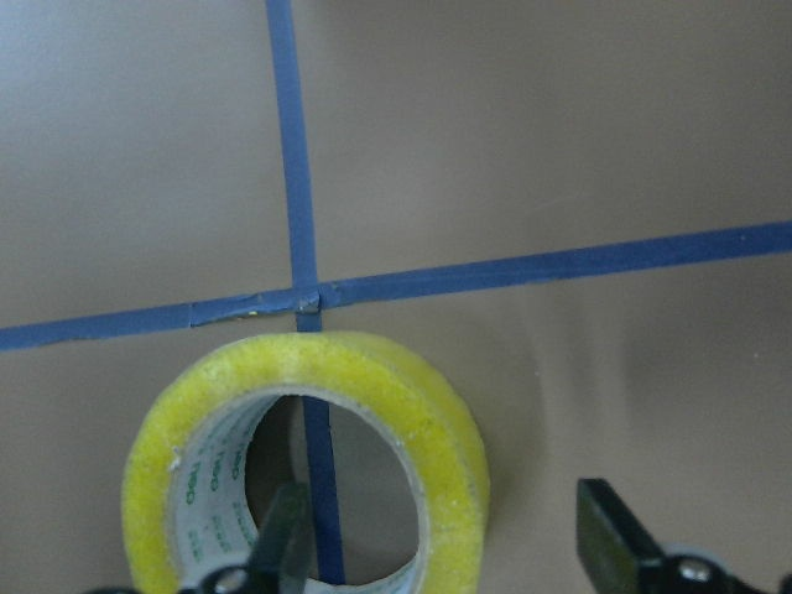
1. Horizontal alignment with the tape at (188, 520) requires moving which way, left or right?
The tape at (188, 520)? left.
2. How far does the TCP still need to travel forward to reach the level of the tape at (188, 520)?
19 millimetres from the fingertips.
